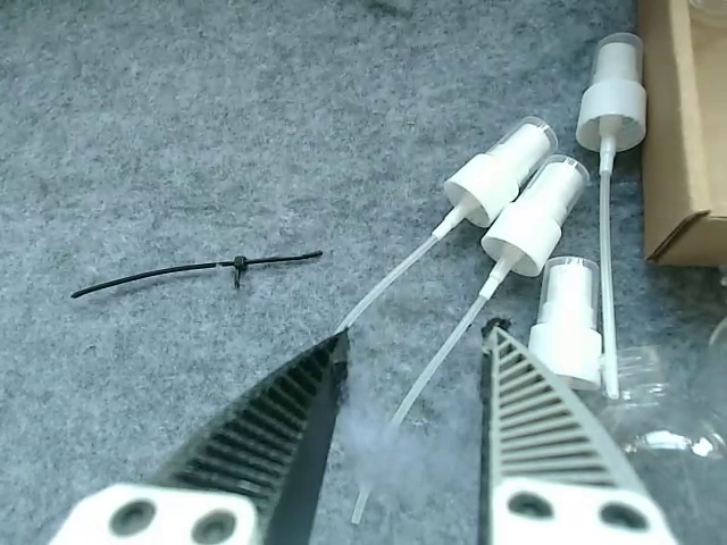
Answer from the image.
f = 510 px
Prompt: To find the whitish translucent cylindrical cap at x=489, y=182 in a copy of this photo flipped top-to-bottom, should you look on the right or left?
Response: Right.

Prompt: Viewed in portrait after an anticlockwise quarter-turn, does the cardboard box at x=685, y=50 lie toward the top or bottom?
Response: Top.

